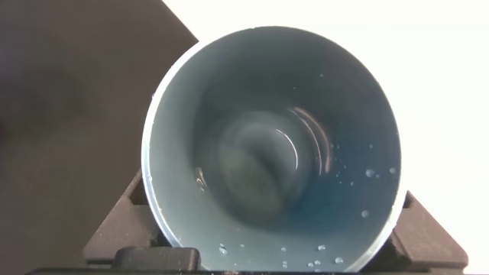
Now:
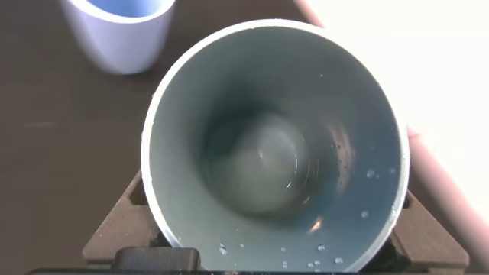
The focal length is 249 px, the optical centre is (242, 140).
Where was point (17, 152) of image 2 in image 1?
out of view
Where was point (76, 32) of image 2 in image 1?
out of view
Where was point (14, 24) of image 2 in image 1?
out of view
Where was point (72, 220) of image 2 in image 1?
out of view
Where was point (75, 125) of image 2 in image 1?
out of view
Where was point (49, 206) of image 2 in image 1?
out of view
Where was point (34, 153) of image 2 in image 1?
out of view
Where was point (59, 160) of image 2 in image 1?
out of view
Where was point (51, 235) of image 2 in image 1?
out of view
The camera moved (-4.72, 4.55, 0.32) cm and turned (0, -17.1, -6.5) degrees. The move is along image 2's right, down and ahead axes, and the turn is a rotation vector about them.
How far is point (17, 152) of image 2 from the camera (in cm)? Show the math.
In image 1: out of view, so can't triangulate
Depth ≈ 21.3 cm
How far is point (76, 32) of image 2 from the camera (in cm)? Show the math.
In image 1: out of view, so can't triangulate
Depth ≈ 25.7 cm
